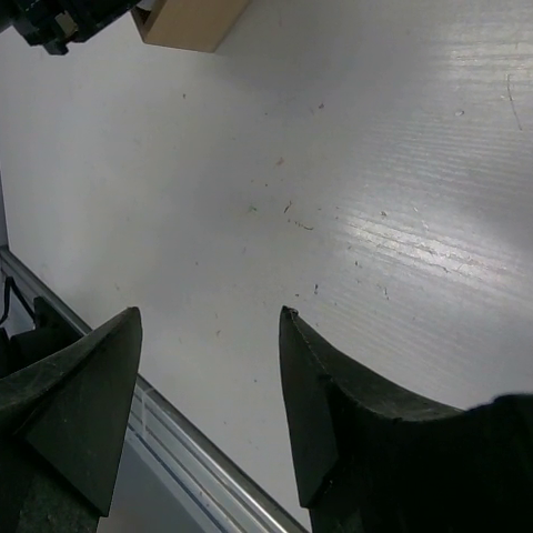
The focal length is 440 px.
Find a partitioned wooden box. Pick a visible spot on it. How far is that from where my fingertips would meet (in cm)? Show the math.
Where the fingertips would meet: pixel (208, 318), depth ≈ 14.9 cm
Partitioned wooden box: pixel (189, 24), depth ≈ 25.2 cm
Forward = object depth - fingertip depth = 25.2 - 14.9 = 10.3 cm
Right of the fingertips ≈ -1.5 cm
Down from the fingertips ≈ -15.8 cm
Total distance = √(forward² + right² + down²) = √(10.3² + (-1.5)² + (-15.8)²) = 18.9 cm
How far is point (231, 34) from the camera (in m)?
0.274
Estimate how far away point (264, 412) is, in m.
0.321
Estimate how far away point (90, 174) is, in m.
0.463
